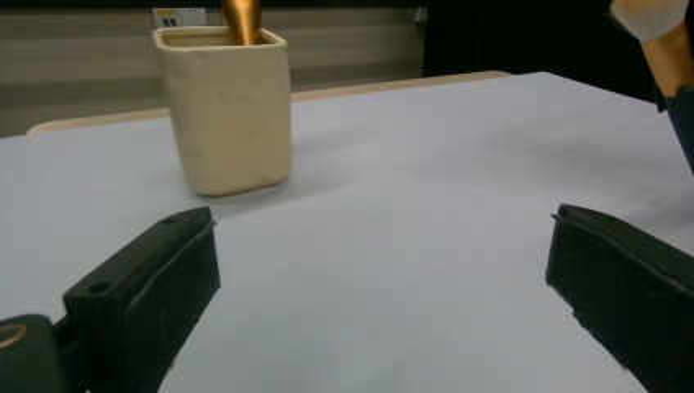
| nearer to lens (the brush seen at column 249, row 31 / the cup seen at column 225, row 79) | The cup. |
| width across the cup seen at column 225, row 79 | 7.9 cm. |
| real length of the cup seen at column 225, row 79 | 13.2 cm. |
